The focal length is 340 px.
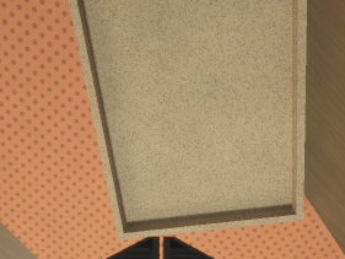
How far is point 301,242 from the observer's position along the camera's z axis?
1.074 ft

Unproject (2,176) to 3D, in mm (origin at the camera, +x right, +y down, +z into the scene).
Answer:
(-161, 45, 315)

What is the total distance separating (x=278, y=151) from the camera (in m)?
0.31

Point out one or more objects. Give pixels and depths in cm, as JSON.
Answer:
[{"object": "tray", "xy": [199, 92], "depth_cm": 29.7}]

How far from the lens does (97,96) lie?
0.29 meters

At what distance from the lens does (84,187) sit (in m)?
0.32

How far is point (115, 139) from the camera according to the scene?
30.5 centimetres

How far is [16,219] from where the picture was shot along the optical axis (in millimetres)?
323

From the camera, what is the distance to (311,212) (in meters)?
0.32

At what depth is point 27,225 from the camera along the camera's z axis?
0.33 meters
